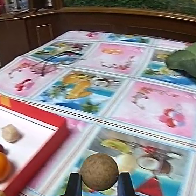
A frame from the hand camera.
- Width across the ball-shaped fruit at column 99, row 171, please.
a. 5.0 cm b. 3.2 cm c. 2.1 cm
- c
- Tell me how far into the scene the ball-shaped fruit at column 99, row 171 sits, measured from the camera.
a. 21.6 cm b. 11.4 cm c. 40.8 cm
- b
